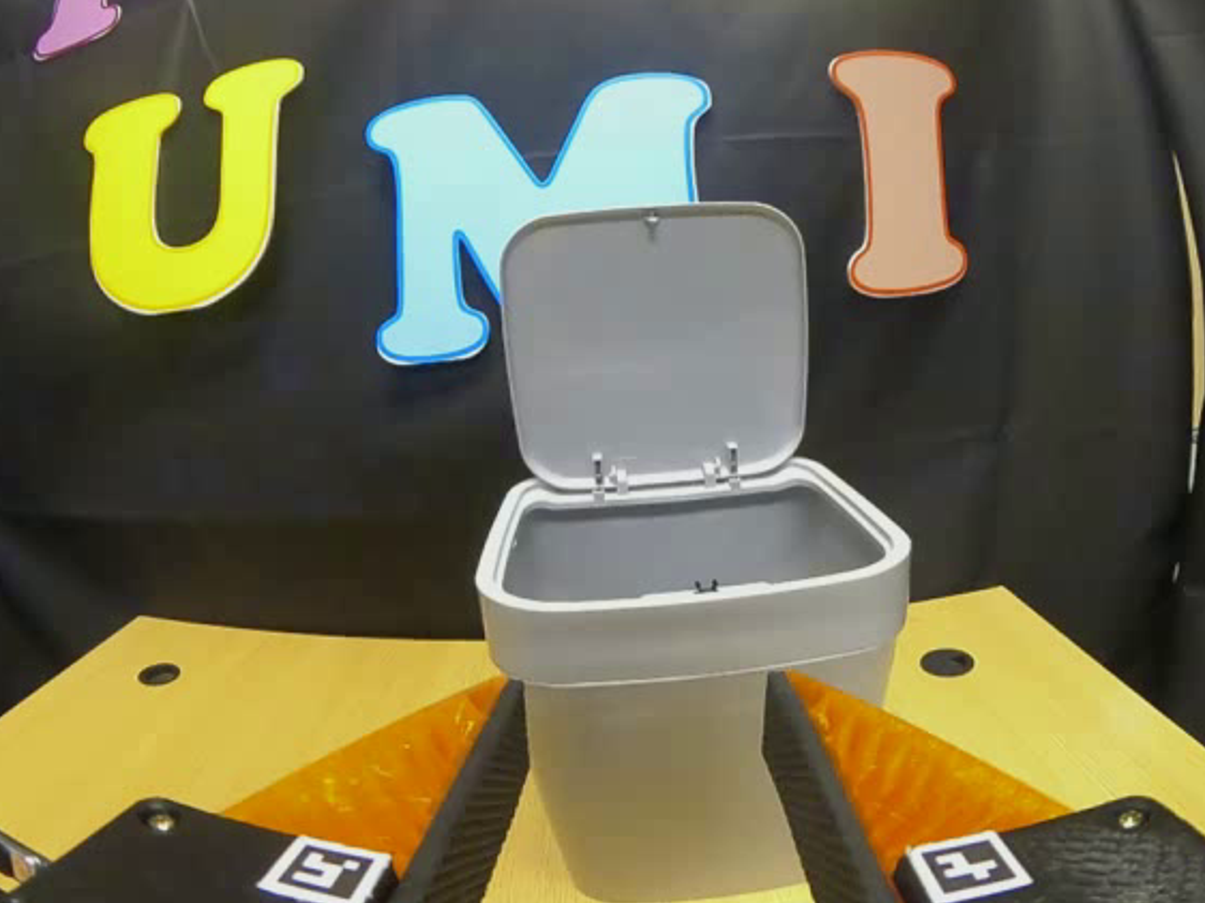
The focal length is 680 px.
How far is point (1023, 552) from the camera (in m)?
0.737
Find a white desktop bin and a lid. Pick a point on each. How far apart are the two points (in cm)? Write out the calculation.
White desktop bin: pixel (689, 569), depth ≈ 46.1 cm
Lid: pixel (650, 290), depth ≈ 41.4 cm
Offset in the image plane ≈ 21.2 cm
Depth offset = 46.1 − 41.4 = 4.7 cm
Distance = √(offset in the image plane² + depth offset²) = √(21.2² + 4.7²) = 21.7 cm
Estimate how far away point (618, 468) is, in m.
0.449
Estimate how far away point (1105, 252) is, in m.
0.645
